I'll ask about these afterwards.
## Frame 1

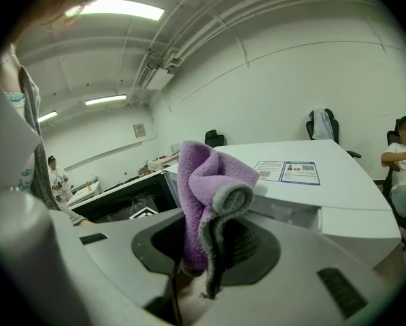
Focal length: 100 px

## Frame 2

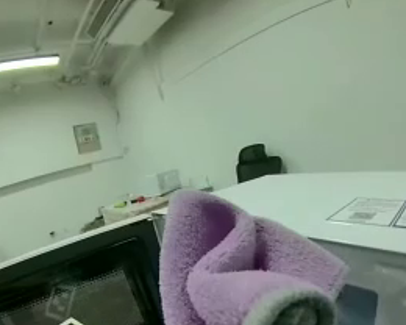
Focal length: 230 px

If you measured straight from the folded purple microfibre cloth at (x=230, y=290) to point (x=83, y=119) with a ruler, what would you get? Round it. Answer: 5.2 m.
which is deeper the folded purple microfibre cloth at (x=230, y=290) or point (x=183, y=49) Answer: Point (x=183, y=49).
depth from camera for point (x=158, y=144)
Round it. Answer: 3.8 m.
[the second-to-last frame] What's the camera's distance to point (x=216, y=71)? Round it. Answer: 1.6 m.
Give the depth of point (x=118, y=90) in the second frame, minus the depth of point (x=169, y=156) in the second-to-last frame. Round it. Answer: 2.3 m.
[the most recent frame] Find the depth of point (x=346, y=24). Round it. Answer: 1.6 m.
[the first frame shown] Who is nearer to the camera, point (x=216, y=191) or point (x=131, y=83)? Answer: Point (x=216, y=191).
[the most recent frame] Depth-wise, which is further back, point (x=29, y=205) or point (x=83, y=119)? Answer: Point (x=83, y=119).
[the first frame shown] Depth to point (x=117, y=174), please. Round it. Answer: 3.5 m.
